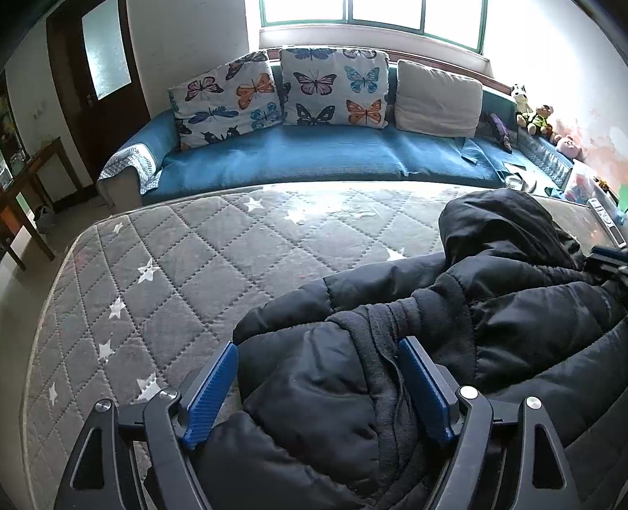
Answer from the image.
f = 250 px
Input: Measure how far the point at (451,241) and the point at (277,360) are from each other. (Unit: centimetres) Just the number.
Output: 13.9
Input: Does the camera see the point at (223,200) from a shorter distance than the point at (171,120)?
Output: yes
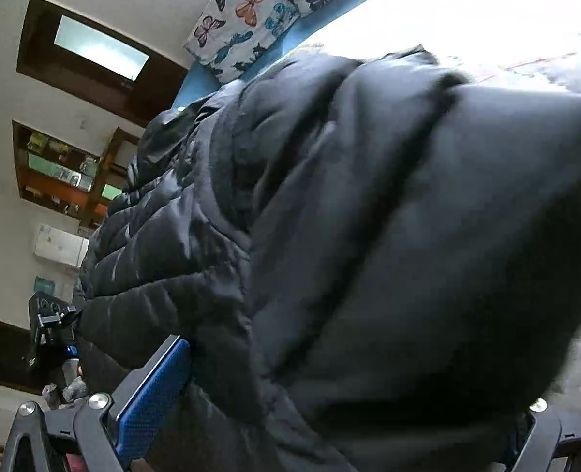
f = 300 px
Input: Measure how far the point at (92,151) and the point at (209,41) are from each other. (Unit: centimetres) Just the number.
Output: 206.2
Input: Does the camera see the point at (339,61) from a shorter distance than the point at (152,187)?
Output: yes
